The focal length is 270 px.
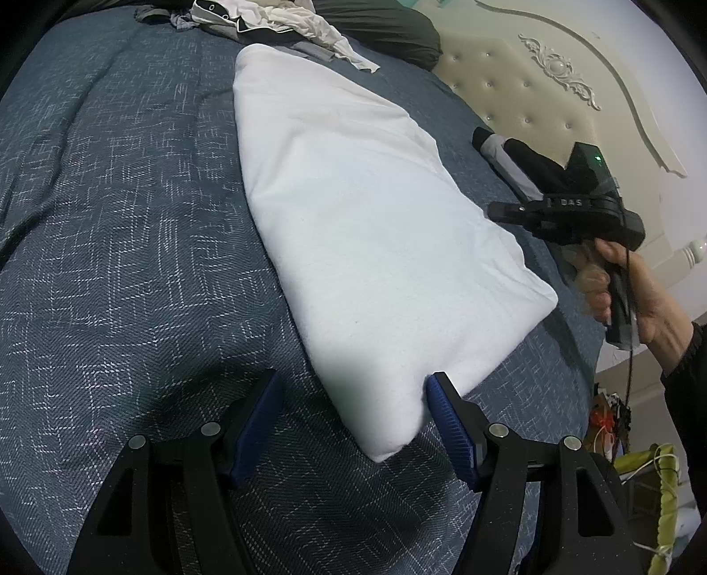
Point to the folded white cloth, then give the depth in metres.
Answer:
(362, 230), 0.157 metres

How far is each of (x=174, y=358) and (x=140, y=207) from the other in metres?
0.086

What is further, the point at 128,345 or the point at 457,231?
the point at 457,231

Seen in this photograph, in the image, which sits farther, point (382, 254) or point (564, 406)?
point (564, 406)

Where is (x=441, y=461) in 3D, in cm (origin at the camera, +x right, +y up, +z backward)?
(5.1, -9.9, -12.8)

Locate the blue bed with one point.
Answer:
(114, 247)

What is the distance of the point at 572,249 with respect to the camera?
23.5cm

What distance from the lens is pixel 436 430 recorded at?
139mm

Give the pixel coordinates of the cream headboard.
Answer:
[530, 91]

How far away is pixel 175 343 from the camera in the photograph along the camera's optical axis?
9.8 cm

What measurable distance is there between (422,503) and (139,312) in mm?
169

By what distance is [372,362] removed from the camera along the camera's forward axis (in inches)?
4.76

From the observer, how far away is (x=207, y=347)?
0.344ft

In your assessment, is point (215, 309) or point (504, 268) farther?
point (504, 268)

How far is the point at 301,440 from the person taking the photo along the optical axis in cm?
10.6

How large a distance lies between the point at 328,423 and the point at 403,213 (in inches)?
5.42

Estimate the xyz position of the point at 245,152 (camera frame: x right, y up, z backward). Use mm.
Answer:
(-70, 89, -154)

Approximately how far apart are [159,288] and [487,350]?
0.182m

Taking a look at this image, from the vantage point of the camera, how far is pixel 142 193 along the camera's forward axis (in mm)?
115

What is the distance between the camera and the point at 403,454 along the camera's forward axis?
0.124m
